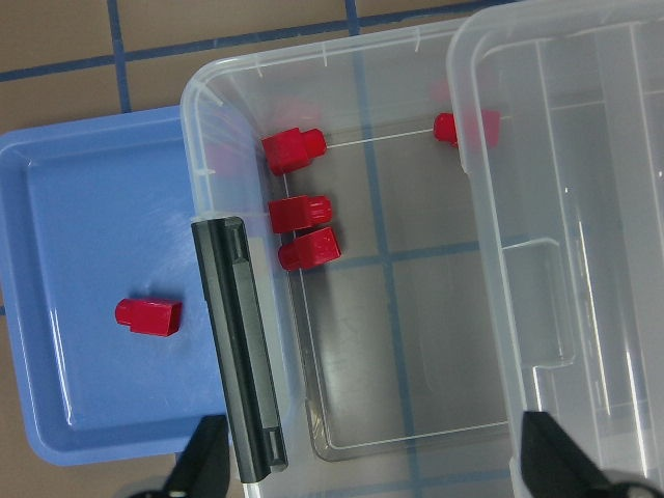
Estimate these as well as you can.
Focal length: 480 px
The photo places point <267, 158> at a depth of 45.3 cm.
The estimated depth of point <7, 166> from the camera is 47.3 cm.
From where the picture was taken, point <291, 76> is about 33.5 cm away.
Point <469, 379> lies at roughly 48.6 cm from the camera.
